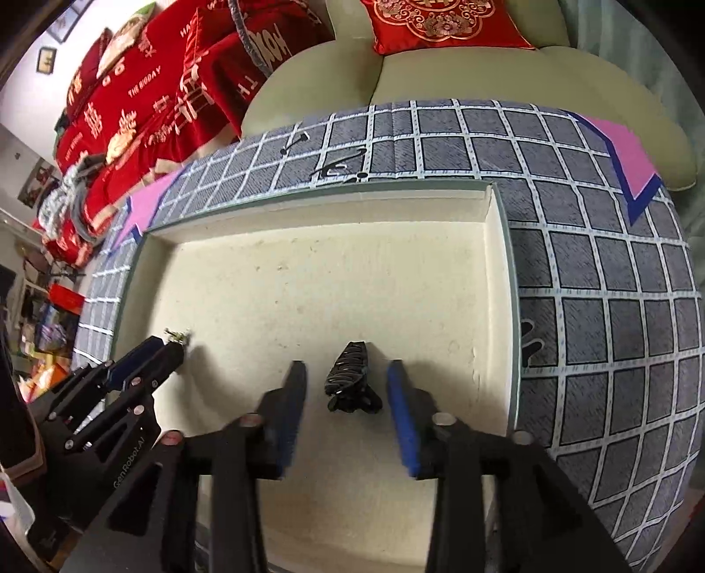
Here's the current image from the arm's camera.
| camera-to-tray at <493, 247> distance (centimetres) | 12 |
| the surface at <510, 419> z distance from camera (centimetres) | 8 |
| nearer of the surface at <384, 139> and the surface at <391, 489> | surface at <391, 489> |
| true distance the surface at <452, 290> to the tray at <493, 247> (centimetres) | 3 |
